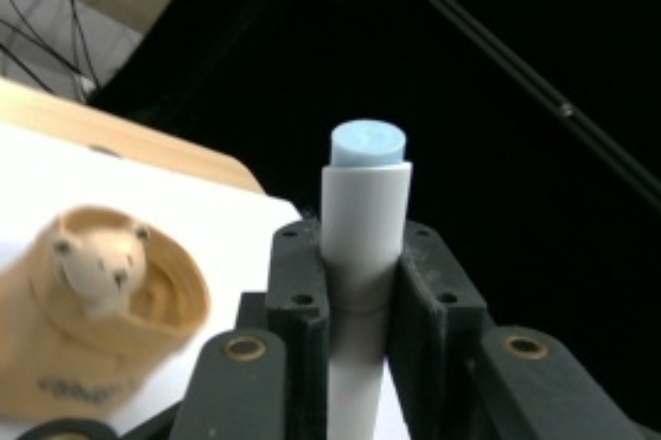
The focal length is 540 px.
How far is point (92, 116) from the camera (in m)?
0.507
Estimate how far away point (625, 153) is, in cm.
98.6
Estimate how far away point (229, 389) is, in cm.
6.3
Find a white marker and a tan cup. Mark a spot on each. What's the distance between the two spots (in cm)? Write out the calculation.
White marker: at (367, 175), depth: about 8.6 cm
Tan cup: at (52, 365), depth: about 20.6 cm
Difference across the image: about 12.5 cm
Depth difference = 20.6 - 8.6 = 12.0 cm
Distance = sqrt(difference across the image^2 + depth difference^2) = sqrt(12.5^2 + 12.0^2) = 17.3 cm
